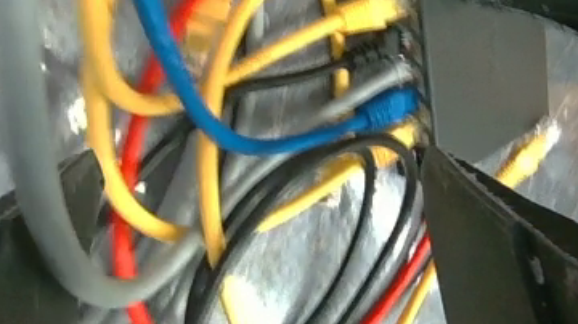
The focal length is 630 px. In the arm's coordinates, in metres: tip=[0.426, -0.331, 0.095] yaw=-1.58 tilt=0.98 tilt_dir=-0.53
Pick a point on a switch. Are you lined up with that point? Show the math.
Switch: pixel (474, 4)
Spot straight below the gripper: (128, 129)
Error right in the image ~ 0.164 m
Error up in the image ~ 0.046 m
Image right, in the arm's axes = (cos(yaw), sin(yaw)) = (cos(-1.58), sin(-1.58)) = (-0.009, -1.000)
Image up, in the arm's axes = (-sin(yaw), cos(yaw)) = (1.000, -0.009)
Move = error right * image right + error up * image up = 0.164 * (-0.009, -1.000) + 0.046 * (1.000, -0.009) = (0.045, -0.164) m
Goal = tip + move = (0.426, -0.331) + (0.045, -0.164) = (0.471, -0.495) m
Distance to move = sqrt(0.045**2 + (-0.164)**2) = 0.170 m
Lined up (within 0.02 m)? 0.170 >= 0.02, so no
